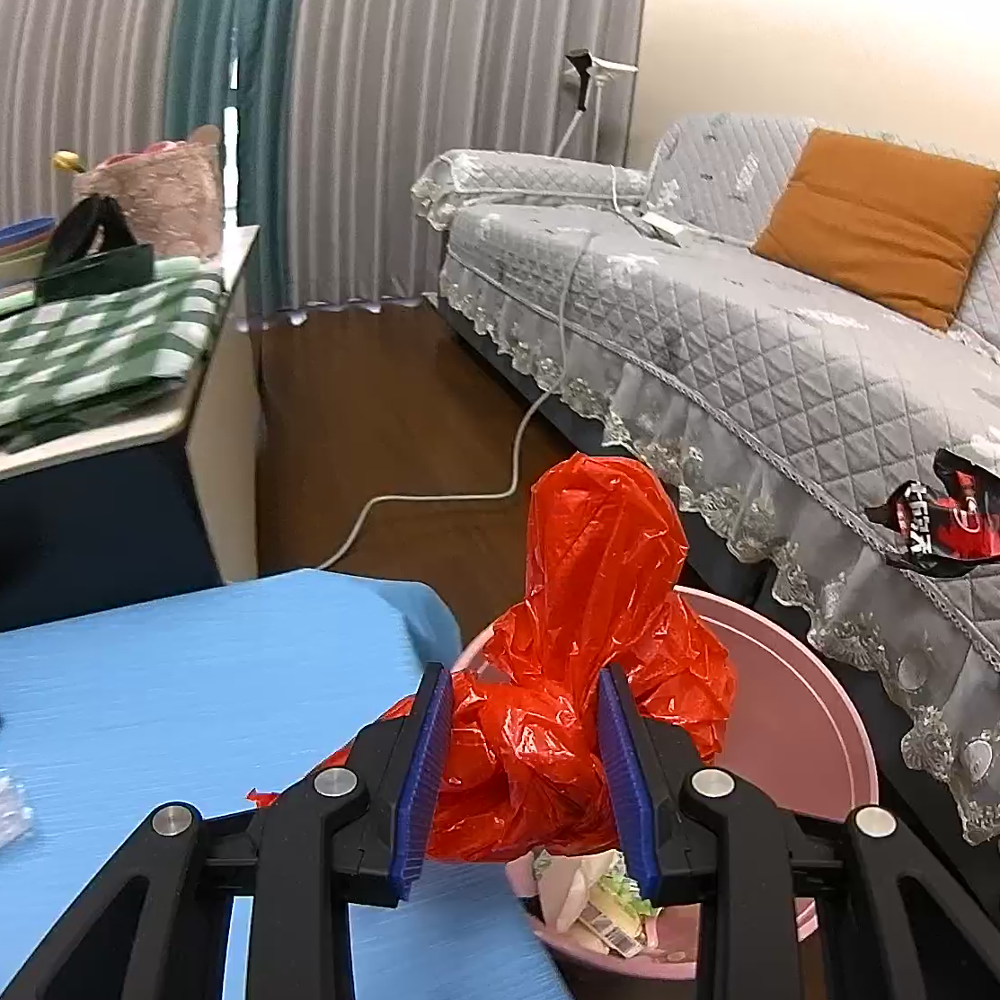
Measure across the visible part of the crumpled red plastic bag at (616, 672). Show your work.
Actual span: about 6.5 cm
Opposite edges: (479, 650), (734, 691)
Span in pixels = sqrt((734 - 479)^2 + (691 - 650)^2) = 258 px
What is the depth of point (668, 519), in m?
0.121
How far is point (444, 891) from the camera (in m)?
0.168
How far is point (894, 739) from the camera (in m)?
0.457
